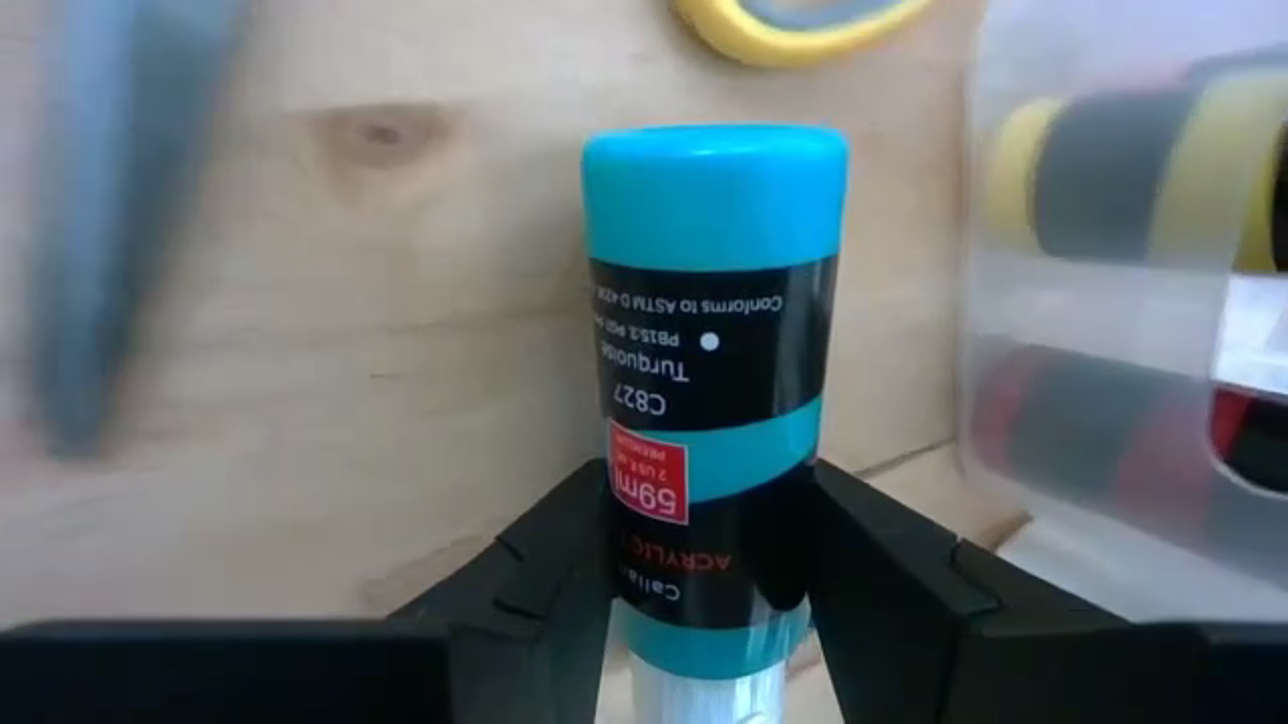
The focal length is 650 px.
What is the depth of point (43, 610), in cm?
8.3
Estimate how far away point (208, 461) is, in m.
0.088
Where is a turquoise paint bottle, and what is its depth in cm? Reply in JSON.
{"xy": [713, 198], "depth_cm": 7.6}
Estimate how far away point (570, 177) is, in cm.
10.1
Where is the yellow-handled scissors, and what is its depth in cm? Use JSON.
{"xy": [771, 37], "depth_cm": 10.4}
